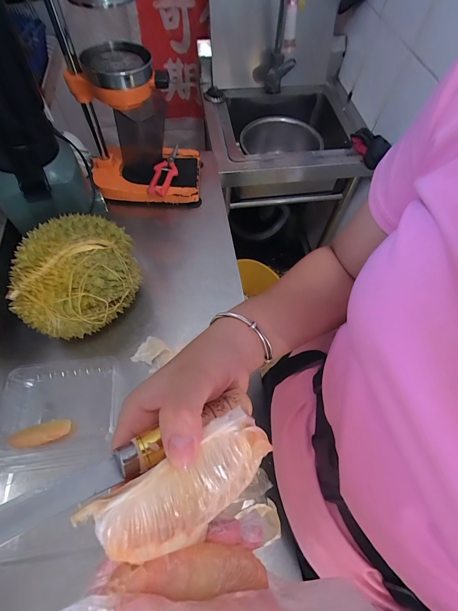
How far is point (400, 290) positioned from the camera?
0.194 metres

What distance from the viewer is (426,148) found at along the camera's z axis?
0.197 metres

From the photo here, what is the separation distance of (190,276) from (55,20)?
1.690ft

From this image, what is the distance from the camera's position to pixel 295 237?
143.1 cm

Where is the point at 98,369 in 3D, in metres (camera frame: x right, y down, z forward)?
(-0.222, 0.108, 0.505)

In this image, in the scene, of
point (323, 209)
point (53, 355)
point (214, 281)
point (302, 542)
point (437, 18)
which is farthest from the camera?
point (323, 209)

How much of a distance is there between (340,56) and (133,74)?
87.1 cm

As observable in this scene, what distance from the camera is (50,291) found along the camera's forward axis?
429mm

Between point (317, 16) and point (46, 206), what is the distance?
94.1cm

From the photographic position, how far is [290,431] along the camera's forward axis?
1.073 feet

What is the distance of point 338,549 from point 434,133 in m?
0.350

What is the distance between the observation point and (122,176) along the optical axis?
0.732 m

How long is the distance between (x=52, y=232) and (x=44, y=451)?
1.073 ft

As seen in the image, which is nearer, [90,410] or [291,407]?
[291,407]

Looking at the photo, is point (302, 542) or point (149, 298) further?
point (149, 298)

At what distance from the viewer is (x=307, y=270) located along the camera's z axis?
1.065 ft

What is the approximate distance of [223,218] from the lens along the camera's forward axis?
733 millimetres

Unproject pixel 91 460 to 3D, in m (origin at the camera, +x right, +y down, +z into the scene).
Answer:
(-0.199, 0.224, 0.430)

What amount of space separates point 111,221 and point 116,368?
257 mm

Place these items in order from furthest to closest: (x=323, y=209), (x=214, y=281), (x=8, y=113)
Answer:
1. (x=323, y=209)
2. (x=214, y=281)
3. (x=8, y=113)

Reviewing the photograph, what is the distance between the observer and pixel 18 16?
527mm

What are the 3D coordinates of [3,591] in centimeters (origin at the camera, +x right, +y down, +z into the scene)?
(-27.8, 35.2, 36.6)

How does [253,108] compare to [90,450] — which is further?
[253,108]
